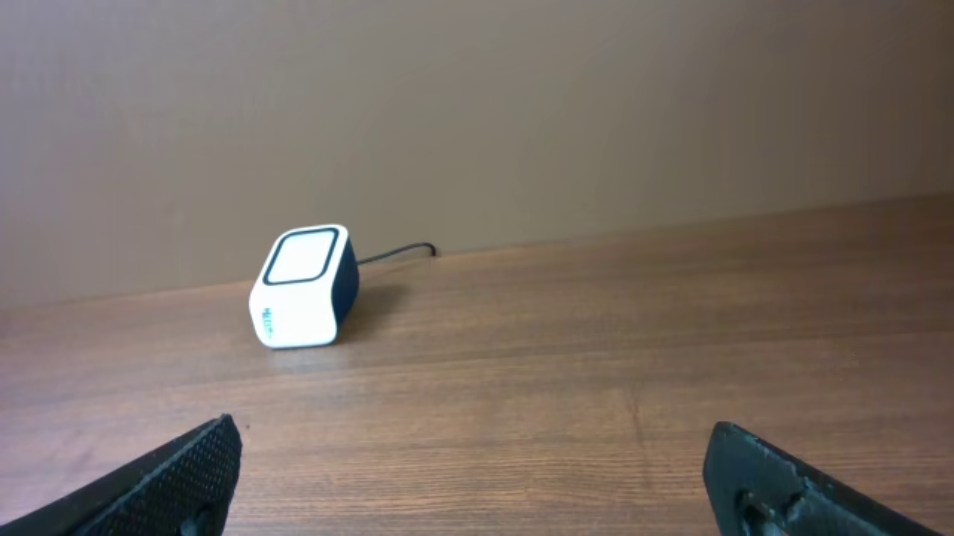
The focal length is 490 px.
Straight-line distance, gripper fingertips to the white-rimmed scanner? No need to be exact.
414 mm
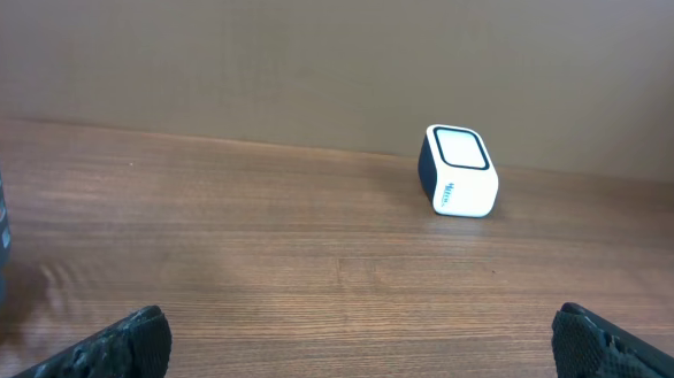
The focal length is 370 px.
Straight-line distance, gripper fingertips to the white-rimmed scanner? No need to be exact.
414 mm
